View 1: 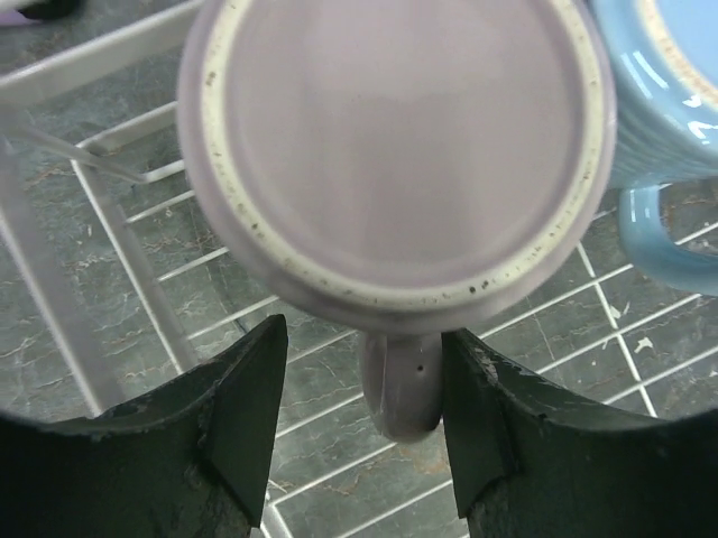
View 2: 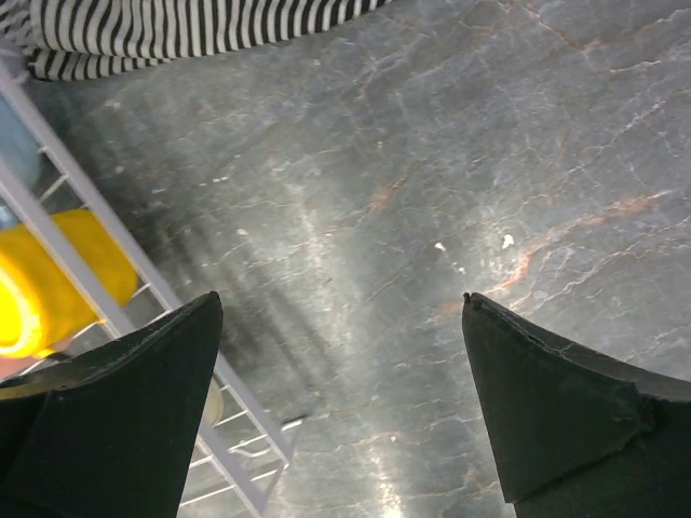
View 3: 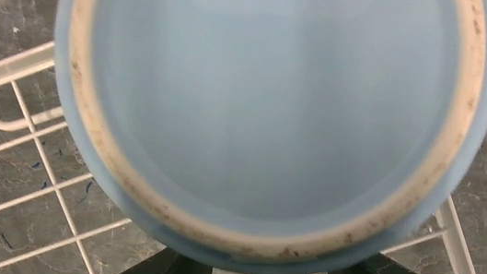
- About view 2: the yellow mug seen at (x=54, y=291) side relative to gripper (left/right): left
